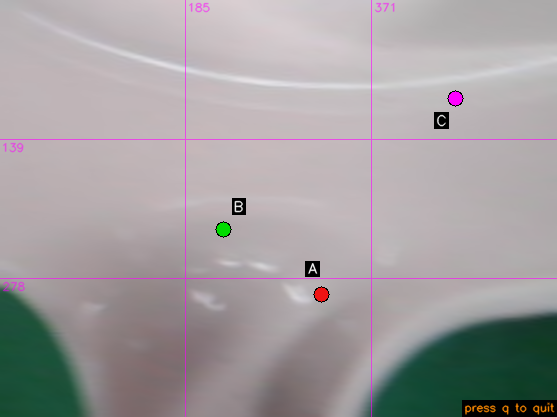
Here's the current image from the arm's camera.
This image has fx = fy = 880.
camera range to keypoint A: 11.7 centimetres
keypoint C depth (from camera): 15.0 centimetres
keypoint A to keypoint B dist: 1.9 centimetres
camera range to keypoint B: 12.7 centimetres
